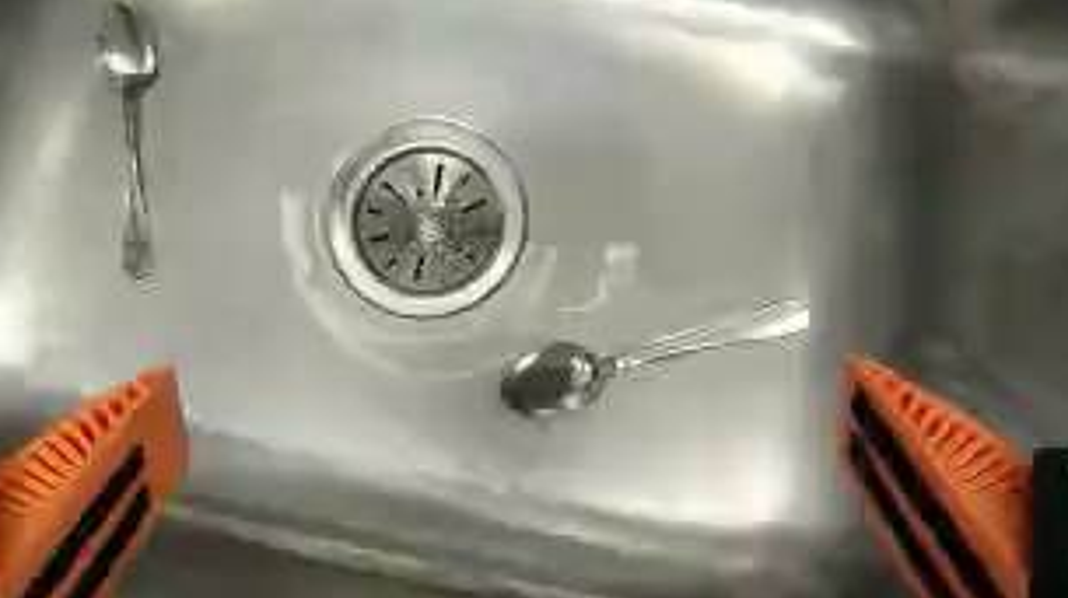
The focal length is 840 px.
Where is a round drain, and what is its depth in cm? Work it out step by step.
Pixel: (428, 208)
Opposite edges: (358, 291), (496, 152)
Span in the image = sqrt((496 - 358)^2 + (291 - 152)^2) = 196 px
Real span: about 11.1 cm
Depth = focal length * real span / span in the image = 840 * 11.1 / 196 = 47.6 cm
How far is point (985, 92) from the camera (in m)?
0.41
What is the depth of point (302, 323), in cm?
46.7
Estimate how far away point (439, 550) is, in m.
0.44
